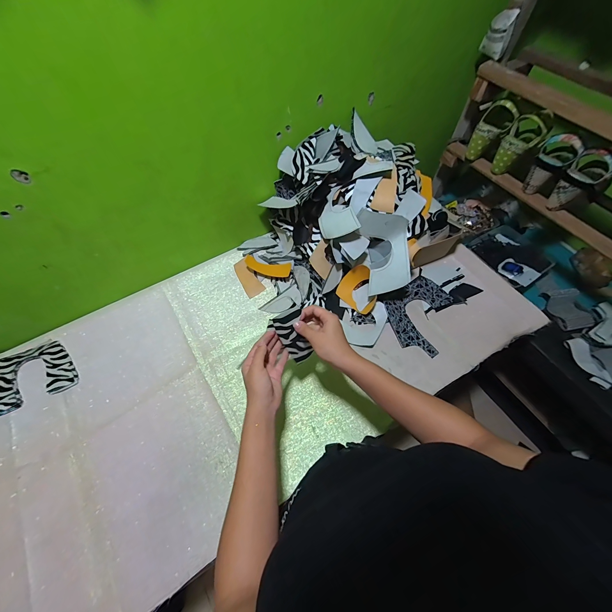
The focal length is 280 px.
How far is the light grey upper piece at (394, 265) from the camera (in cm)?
61.7
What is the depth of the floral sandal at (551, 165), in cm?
68.1
